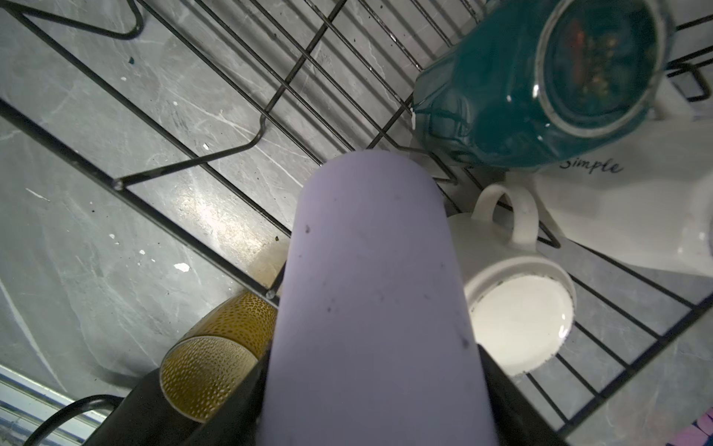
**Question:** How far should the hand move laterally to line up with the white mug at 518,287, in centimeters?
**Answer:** It's 8.4 centimeters to the right.

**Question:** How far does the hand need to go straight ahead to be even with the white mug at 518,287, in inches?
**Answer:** 1.9 inches in the pointing direction.

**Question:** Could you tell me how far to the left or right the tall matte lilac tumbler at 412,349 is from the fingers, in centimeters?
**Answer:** 1.1 centimeters to the right.

